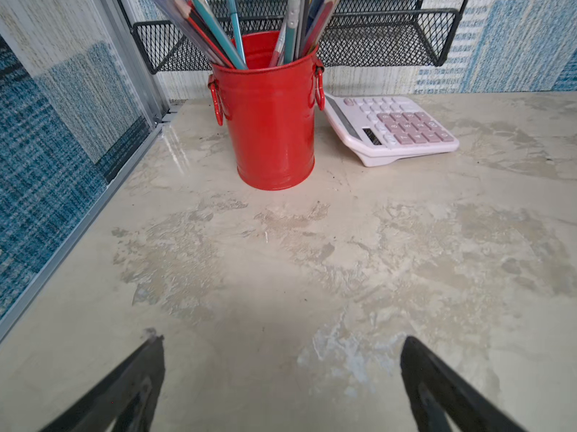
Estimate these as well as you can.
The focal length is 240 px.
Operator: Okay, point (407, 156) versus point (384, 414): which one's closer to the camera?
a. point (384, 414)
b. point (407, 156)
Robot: a. point (384, 414)
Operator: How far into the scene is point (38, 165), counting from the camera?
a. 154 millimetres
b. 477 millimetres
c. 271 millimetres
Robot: c. 271 millimetres
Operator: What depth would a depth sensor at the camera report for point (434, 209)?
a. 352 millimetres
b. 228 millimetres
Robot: b. 228 millimetres
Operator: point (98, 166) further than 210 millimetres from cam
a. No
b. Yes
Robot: b. Yes
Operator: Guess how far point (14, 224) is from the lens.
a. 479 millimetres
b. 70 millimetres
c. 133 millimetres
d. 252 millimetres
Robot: d. 252 millimetres
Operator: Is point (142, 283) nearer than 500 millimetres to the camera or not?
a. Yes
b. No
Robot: a. Yes
